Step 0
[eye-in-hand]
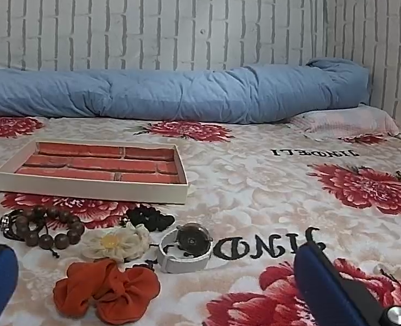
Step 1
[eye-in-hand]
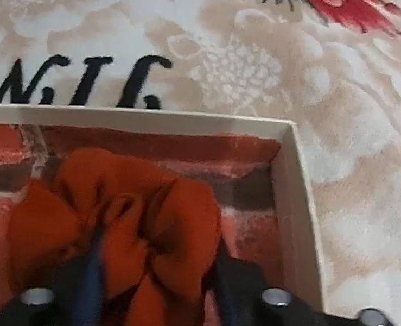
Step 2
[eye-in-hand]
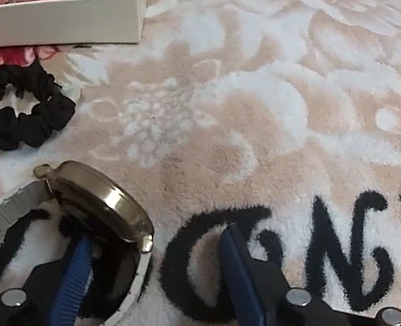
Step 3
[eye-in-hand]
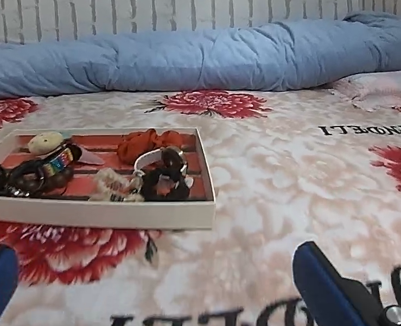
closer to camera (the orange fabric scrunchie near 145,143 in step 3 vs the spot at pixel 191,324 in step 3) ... spot at pixel 191,324 in step 3
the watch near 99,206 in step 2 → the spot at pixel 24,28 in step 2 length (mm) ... 156
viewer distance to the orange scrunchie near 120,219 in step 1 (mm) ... 105
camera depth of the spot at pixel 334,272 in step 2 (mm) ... 117
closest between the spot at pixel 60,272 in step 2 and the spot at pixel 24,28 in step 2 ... spot at pixel 60,272 in step 2
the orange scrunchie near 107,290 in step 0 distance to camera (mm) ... 258
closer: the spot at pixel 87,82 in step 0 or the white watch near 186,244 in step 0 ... white watch near 186,244 in step 0
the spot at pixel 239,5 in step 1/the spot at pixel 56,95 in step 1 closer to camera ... spot at pixel 56,95 in step 1
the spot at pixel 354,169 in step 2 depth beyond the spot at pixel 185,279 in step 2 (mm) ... 34
